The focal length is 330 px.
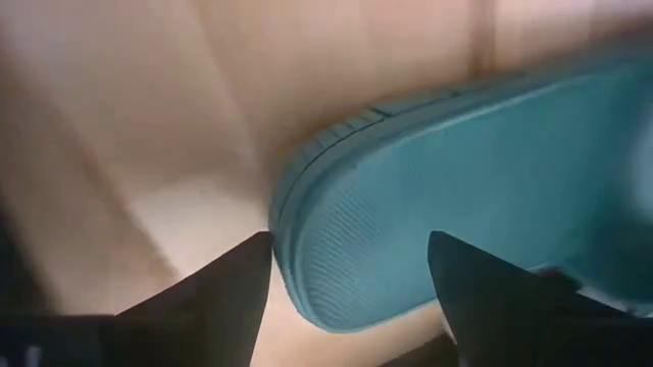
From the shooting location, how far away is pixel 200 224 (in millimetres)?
120

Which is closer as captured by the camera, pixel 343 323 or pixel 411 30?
pixel 411 30

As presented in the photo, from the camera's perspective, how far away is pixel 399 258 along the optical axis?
0.13 metres

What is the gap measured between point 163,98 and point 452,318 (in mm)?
104

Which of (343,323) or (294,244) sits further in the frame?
(343,323)

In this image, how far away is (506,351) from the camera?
7.0cm

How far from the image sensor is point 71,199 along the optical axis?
3.97 inches

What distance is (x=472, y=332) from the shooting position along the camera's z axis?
82 millimetres

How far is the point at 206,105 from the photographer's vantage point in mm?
101

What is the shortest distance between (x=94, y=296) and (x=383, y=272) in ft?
0.36

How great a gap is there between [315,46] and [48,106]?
7.6 cm

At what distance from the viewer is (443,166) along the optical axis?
121 millimetres

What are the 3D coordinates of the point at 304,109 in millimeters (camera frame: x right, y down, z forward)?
(-7, -26, 112)

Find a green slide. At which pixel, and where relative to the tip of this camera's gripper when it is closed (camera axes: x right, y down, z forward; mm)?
(480,194), offset (53, -15, 25)

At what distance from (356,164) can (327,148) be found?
0.01m

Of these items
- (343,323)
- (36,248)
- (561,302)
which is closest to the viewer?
(561,302)

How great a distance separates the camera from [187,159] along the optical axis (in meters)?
0.11

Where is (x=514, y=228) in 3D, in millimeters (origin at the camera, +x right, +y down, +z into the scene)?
(88, 20, 151)
